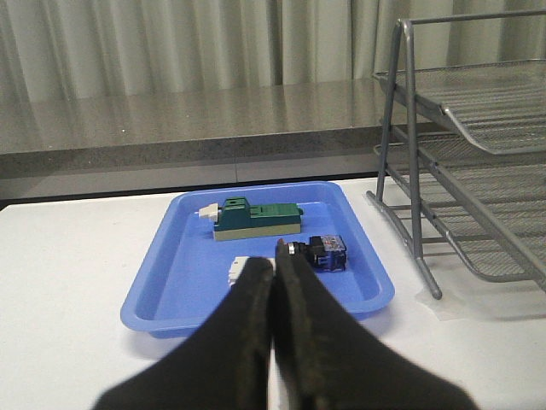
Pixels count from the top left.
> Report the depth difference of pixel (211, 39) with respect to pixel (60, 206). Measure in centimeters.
43.1
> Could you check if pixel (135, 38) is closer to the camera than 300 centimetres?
yes
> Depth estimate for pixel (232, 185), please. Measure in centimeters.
77.3
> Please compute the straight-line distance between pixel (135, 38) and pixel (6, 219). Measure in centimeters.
66.6
